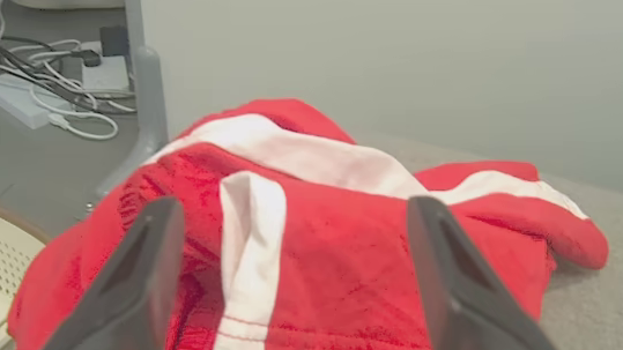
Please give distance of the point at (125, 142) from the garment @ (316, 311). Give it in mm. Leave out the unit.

902

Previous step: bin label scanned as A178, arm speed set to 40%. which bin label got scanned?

A178

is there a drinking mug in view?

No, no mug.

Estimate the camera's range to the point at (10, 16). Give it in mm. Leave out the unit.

1422

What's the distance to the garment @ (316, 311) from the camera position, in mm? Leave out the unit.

180

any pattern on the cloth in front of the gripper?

Yes, it's red with broad white bands.

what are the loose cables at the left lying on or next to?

They lie on and next to white boxy items at the upper left.

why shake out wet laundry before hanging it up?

It loosens creases and helps the fabric dry more evenly.

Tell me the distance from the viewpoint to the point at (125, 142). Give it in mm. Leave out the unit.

1012

